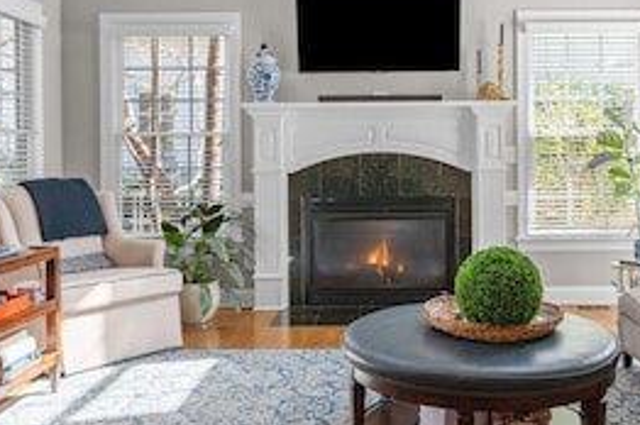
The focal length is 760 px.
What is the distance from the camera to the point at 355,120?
5.68 m

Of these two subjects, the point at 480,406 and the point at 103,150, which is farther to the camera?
the point at 103,150

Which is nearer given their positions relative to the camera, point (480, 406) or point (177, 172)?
point (480, 406)

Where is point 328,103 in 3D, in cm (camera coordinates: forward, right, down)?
(563, 8, -82)

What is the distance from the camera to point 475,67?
569cm

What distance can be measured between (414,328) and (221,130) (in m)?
3.30

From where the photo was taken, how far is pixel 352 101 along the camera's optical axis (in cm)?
567

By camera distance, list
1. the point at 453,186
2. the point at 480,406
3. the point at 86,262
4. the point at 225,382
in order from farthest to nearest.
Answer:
1. the point at 453,186
2. the point at 86,262
3. the point at 225,382
4. the point at 480,406

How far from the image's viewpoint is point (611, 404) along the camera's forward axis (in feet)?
11.4

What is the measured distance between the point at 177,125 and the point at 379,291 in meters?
2.02

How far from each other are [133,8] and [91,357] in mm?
2852

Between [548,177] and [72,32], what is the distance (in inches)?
151

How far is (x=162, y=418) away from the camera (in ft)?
11.6

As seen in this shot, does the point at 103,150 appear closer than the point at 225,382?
No

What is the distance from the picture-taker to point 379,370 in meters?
2.59

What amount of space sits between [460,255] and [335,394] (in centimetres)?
223

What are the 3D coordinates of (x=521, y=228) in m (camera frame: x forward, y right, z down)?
(5.73, 1.57, 0.12)

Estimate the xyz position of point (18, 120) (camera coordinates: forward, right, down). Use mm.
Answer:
(5419, -2049, -643)

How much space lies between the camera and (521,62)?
5626mm

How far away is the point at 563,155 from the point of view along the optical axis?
18.7ft

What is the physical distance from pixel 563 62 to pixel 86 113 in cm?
370

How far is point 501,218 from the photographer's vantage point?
18.5 ft

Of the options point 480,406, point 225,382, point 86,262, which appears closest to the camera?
point 480,406
